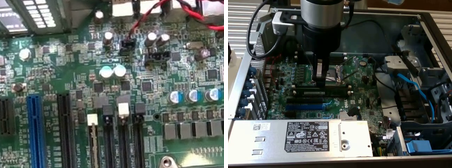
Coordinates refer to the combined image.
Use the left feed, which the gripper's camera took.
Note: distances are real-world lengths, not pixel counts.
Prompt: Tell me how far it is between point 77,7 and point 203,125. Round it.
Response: approx 0.12 m

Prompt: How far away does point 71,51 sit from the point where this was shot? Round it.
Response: Roughly 0.20 m from the viewpoint.

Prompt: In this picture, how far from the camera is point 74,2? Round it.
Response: Estimated at 0.20 m.

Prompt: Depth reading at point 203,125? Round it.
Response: About 0.20 m.

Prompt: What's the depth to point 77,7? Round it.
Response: Maybe 0.20 m.

